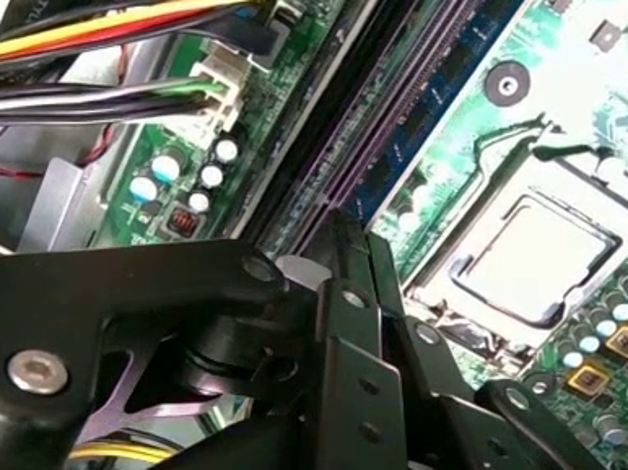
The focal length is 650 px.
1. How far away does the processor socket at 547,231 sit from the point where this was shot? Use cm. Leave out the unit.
18.8
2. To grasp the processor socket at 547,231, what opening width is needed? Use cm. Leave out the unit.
5.6
